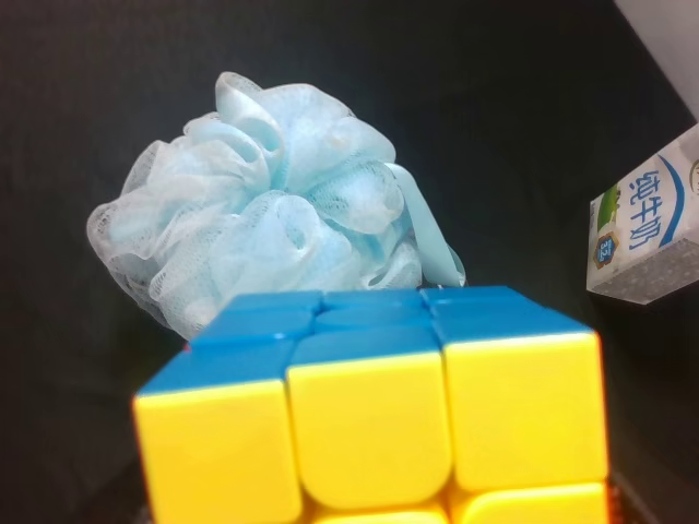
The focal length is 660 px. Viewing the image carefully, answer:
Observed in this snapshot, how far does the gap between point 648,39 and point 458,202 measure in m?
0.23

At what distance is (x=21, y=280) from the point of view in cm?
33.1

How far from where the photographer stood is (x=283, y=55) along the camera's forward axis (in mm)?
418

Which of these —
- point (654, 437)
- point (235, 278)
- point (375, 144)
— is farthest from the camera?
point (654, 437)

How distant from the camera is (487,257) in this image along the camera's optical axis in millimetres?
402

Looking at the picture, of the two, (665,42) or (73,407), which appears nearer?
(73,407)

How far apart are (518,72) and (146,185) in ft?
0.95

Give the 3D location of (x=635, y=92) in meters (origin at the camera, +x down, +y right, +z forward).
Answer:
(-0.123, 0.203, 0.481)

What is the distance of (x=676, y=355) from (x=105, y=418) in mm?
329

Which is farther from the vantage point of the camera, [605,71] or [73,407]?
[605,71]

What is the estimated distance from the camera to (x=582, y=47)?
1.588 feet

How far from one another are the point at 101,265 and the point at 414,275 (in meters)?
0.16

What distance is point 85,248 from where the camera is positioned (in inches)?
13.57

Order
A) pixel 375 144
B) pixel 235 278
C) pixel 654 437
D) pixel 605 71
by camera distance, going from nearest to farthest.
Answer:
pixel 235 278 < pixel 375 144 < pixel 654 437 < pixel 605 71

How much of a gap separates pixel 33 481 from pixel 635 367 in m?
0.33

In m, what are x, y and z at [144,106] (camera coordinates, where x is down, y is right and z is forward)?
(-0.090, -0.118, 0.382)

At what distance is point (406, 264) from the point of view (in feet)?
0.99

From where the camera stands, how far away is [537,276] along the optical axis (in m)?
0.41

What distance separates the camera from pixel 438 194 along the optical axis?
1.342 feet

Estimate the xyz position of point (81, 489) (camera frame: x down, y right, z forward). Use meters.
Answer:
(0.103, -0.123, 0.306)

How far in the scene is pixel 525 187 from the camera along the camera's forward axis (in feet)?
1.40
